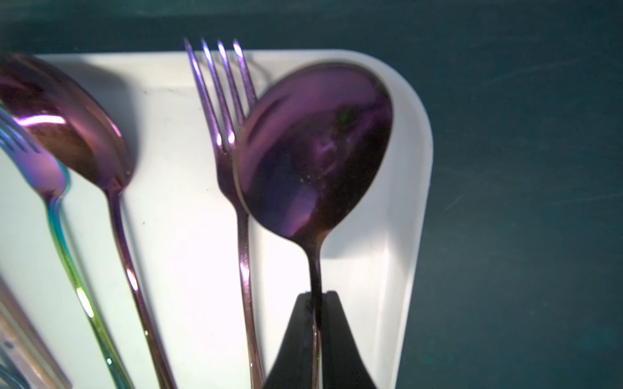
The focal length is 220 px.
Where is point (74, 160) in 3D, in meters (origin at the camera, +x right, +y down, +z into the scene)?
(-0.096, -0.011, 0.088)

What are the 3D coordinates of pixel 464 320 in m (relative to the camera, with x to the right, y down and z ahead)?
(0.084, 0.065, 0.118)

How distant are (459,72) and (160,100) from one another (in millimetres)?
120

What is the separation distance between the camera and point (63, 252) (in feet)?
0.39

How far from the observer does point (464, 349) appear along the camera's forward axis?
124 mm

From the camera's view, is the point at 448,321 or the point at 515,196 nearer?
the point at 515,196

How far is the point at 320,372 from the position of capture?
0.10 meters

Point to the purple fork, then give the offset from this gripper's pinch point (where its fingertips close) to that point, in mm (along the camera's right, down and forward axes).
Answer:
(245, 269), offset (-34, -12, 20)

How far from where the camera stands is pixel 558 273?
0.10m

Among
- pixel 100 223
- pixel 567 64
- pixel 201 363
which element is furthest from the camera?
pixel 201 363

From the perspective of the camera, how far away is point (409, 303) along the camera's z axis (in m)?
0.12

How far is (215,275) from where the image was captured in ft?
0.39

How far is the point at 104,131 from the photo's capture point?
3.42 inches

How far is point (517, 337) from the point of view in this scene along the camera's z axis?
0.12m

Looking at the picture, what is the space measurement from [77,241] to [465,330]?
21.7cm

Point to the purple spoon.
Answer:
(313,148)

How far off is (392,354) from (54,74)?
0.634 ft

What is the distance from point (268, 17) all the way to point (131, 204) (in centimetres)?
10.4

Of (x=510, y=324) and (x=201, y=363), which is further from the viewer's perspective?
(x=201, y=363)
